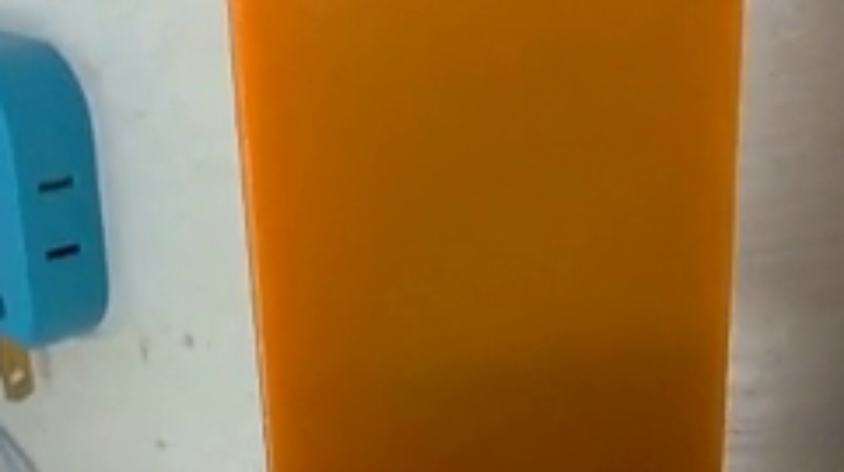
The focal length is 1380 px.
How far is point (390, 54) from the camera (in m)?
0.09
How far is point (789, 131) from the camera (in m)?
0.15
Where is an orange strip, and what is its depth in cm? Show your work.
Location: (488, 169)
Opposite edges: (264, 403), (723, 403)
Apparent span = 723 - 264 = 459 px
Physical span ~ 3.1 cm
Distance = focal length * physical span / apparent span = 1380 * 3.1 / 459 = 9.3 cm
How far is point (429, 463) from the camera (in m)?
0.09
